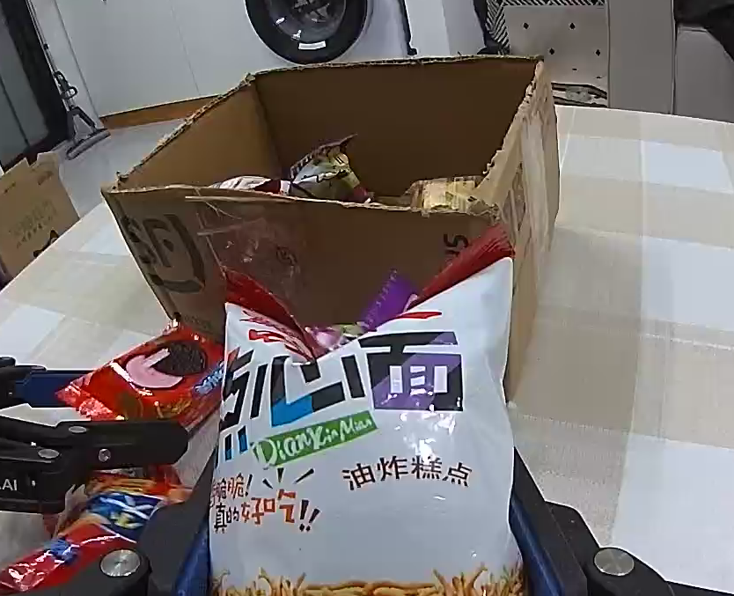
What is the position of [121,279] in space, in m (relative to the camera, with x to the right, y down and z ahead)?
(-0.182, -0.015, 0.373)

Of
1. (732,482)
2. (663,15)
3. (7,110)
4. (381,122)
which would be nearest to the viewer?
(732,482)

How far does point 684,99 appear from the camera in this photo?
1.225 metres

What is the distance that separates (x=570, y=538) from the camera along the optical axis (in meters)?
0.078

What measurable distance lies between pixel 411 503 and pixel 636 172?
0.366 metres

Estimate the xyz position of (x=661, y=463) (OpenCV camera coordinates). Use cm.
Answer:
(11.8, 6.5, 18.6)

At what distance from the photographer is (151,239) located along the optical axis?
24.5cm

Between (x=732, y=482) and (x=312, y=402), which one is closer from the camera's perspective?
(x=312, y=402)

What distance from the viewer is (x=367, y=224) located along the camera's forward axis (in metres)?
0.184

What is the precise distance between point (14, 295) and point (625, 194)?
49.2 centimetres

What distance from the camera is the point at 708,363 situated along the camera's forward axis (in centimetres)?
21.8

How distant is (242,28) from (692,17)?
159.2cm

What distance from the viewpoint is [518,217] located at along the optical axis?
199 mm

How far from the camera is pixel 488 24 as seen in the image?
6.534 feet

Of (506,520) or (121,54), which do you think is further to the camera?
(121,54)

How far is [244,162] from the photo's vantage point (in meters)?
0.340

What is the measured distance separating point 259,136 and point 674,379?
0.957 feet

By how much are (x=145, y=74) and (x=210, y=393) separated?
8.333 feet

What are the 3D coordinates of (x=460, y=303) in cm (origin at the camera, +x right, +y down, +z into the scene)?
(1.7, 0.1, 9.8)

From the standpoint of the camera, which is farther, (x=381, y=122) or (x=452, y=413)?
(x=381, y=122)

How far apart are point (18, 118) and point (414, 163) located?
8.883 ft

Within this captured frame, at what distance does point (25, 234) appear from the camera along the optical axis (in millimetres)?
1374

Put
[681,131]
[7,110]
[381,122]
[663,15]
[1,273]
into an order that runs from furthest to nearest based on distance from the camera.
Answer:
[7,110], [1,273], [663,15], [681,131], [381,122]
